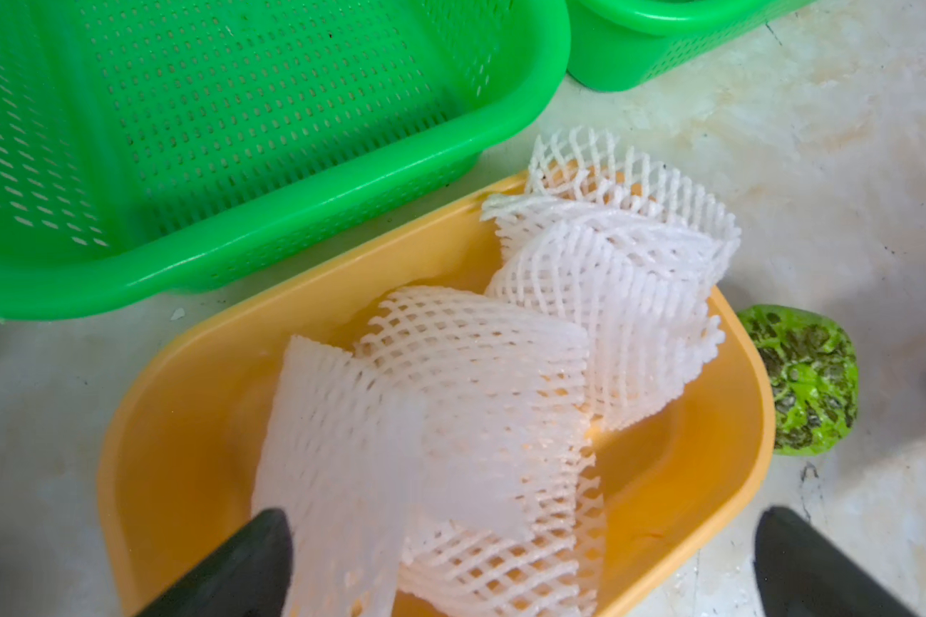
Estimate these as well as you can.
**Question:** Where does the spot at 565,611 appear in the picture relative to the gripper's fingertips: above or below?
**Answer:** below

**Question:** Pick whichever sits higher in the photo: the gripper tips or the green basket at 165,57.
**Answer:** the green basket at 165,57

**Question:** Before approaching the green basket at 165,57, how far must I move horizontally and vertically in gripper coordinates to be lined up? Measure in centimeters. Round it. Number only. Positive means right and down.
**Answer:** [-21, -6]

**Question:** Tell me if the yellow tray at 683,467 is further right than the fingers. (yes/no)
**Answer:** yes

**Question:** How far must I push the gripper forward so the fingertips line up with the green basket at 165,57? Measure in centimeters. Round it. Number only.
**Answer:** 25

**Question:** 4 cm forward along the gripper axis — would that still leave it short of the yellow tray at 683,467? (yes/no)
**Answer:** yes

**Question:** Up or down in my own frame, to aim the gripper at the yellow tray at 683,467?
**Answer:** down

